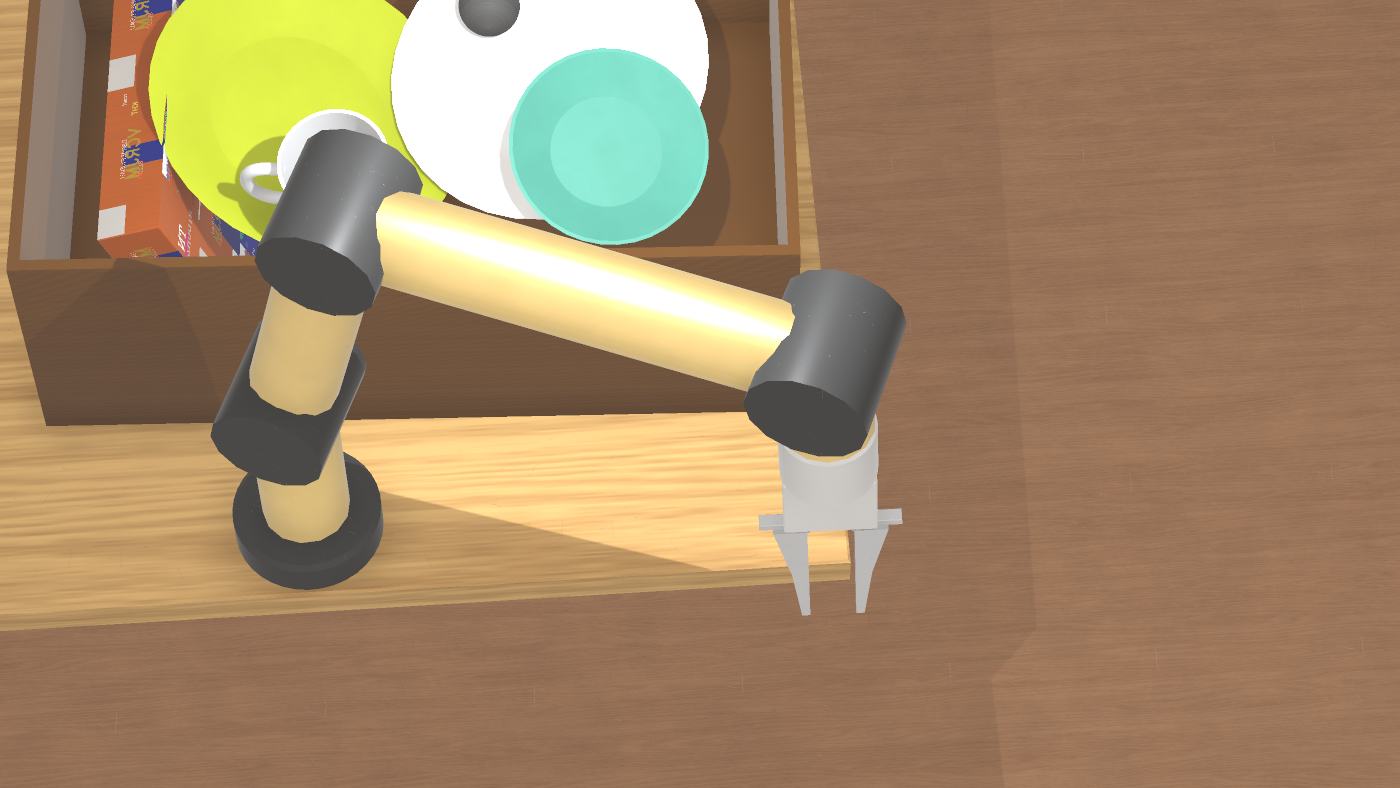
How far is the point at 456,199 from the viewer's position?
11.160 ft

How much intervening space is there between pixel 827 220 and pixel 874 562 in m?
1.546

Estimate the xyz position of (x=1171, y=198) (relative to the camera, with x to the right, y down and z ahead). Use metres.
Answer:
(0.521, -0.216, 4.544)

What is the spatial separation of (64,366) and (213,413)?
131mm

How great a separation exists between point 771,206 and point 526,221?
0.203 metres

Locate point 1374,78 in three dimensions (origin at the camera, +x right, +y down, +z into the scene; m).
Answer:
(0.760, -0.356, 4.632)

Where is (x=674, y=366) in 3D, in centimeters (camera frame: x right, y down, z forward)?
(-1.8, -1.9, 282.6)

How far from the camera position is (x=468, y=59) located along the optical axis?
3.307 metres

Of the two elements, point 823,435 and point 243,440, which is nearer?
point 823,435

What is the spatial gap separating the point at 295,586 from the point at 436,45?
456 millimetres

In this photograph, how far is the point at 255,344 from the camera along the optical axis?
3.069 meters

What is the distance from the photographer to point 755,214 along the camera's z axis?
339.2cm

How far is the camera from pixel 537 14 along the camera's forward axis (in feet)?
10.862

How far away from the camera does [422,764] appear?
4167 millimetres

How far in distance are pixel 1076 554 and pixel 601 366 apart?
118.1 centimetres

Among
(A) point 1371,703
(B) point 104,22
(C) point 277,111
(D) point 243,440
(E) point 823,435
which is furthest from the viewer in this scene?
(A) point 1371,703

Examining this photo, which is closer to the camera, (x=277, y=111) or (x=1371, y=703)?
(x=277, y=111)

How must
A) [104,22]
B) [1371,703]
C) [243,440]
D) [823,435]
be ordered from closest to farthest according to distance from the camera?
[823,435] → [243,440] → [104,22] → [1371,703]

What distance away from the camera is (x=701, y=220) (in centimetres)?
338.9

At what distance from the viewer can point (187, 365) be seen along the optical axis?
3.217 m

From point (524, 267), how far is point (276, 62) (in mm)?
538

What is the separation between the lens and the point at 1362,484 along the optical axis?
14.246 ft

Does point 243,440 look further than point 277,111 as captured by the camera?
No
